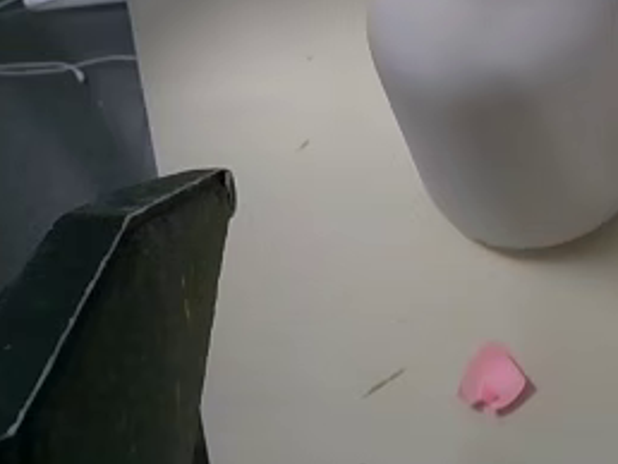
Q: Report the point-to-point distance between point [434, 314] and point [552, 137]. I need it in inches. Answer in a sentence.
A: They're about 2.6in apart.
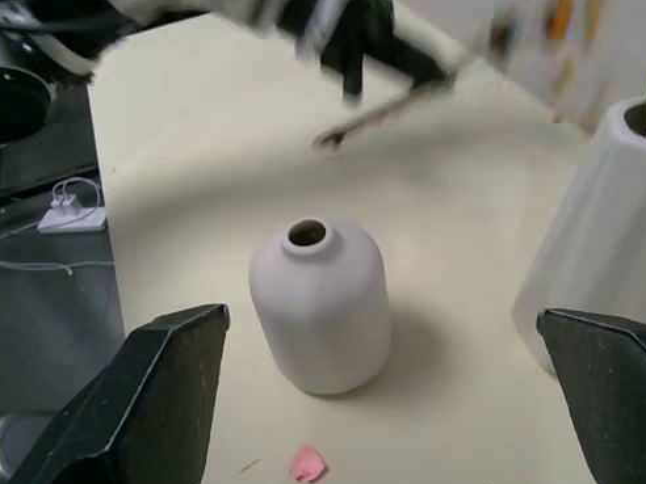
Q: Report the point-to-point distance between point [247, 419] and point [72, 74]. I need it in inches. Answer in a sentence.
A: They're about 9.9in apart.
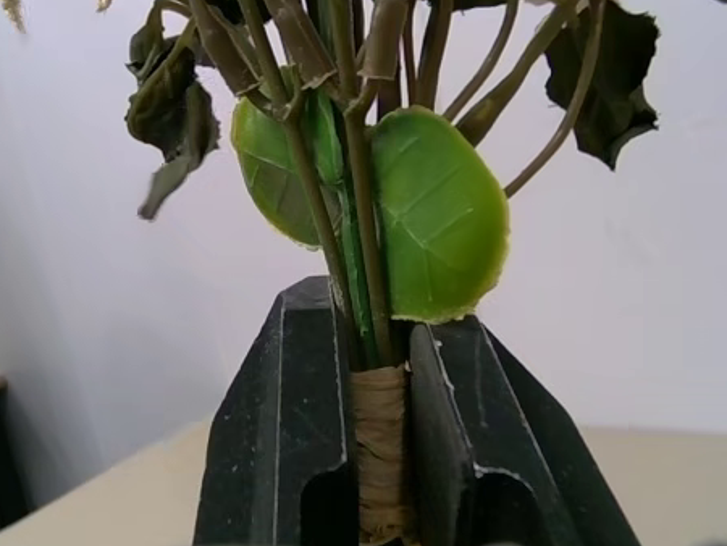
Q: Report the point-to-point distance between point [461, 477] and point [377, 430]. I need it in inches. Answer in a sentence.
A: They're about 0.8in apart.
